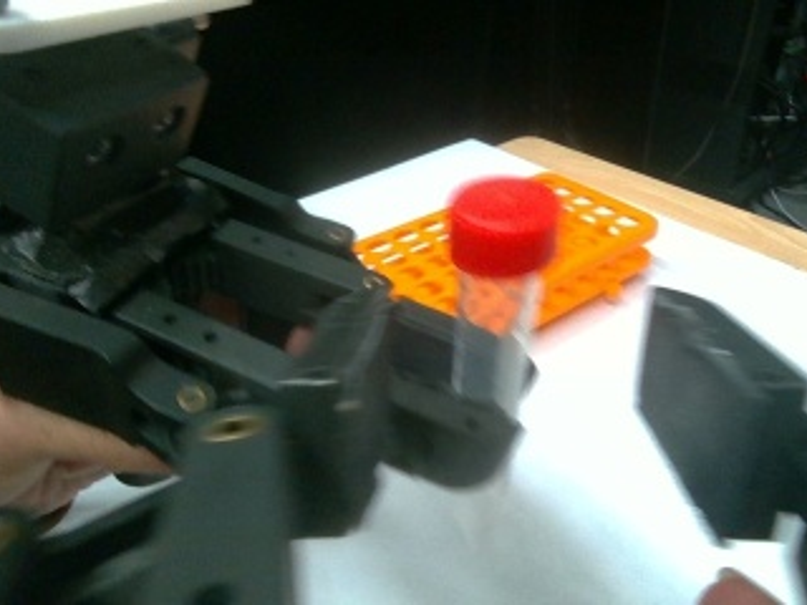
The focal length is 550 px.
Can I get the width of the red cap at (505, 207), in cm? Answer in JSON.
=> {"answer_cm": 1.8}
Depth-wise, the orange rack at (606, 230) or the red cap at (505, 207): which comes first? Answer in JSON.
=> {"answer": "red cap"}
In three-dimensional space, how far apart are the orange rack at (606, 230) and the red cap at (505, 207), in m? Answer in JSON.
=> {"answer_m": 0.319}
